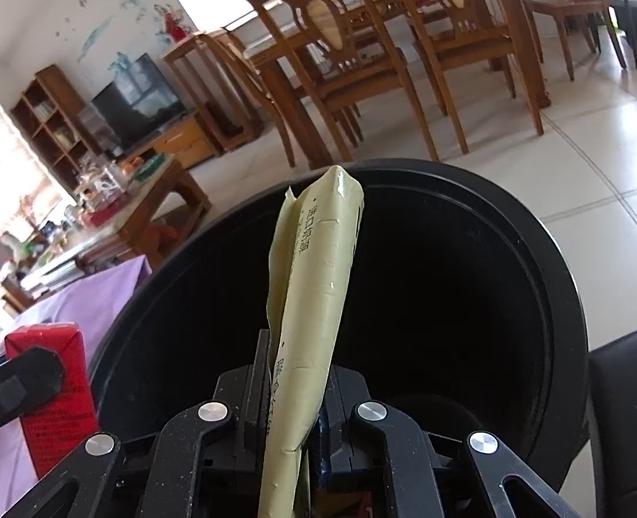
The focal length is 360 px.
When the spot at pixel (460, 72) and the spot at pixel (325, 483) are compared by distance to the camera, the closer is the spot at pixel (325, 483).
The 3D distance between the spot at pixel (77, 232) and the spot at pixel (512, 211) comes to 2.5 m.
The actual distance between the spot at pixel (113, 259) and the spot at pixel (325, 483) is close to 2.1 m.
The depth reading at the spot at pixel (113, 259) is 1.8 m.
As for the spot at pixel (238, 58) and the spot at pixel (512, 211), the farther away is the spot at pixel (238, 58).
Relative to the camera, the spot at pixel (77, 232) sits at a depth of 2.0 m.
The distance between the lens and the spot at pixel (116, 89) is 3.0 m.
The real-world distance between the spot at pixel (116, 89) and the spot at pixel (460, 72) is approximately 3.2 m.
